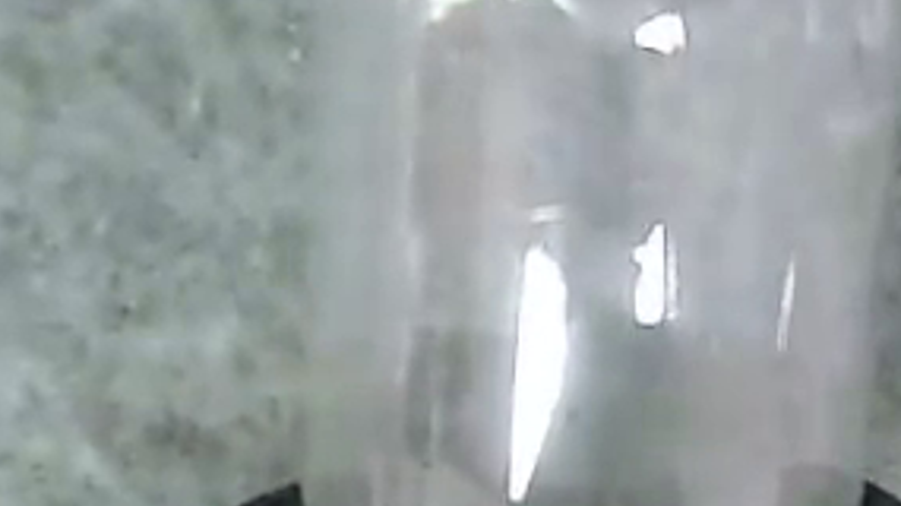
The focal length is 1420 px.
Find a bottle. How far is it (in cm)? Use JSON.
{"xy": [608, 36], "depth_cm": 11.0}
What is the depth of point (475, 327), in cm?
11.4
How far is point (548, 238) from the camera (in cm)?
11.3
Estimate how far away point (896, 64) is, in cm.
12.3
